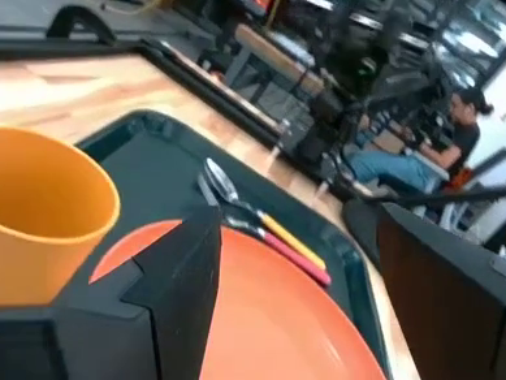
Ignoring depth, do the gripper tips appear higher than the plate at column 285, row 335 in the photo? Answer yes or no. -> yes
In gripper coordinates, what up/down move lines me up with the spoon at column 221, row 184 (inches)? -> down 6.4 in
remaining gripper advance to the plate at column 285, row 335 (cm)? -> about 18.9 cm
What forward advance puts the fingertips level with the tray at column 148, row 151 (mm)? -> about 385 mm
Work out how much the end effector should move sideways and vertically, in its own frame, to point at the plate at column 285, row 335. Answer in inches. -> right 0.5 in; down 8.5 in
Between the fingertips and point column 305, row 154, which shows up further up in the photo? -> point column 305, row 154
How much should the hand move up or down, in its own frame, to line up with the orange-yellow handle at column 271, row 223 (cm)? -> down 20.8 cm
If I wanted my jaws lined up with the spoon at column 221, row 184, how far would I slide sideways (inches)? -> left 2.3 in
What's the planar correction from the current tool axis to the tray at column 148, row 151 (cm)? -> left 14.5 cm; down 12.0 cm
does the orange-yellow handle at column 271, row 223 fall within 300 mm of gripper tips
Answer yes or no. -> no
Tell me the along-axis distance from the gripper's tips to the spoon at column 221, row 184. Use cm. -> about 38.5 cm
